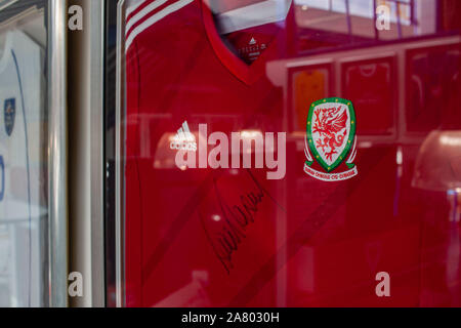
Question: For this photo, is pixel <431, 99> or the black marker signature at <236, 221> closer to the camera?
Answer: The closer one is pixel <431, 99>.

Question: In this picture, how far from the camera is the red dragon emblem at <330, 129>?
Answer: The camera is 72.4 centimetres from the red dragon emblem at <330, 129>.

Question: Check if the adidas logo at <183, 139> is closer to camera than pixel <425, 88>. (yes/no)
Answer: no

Question: what depth is the wales crest badge at <331, 140> at
Answer: That's 72.6 centimetres.

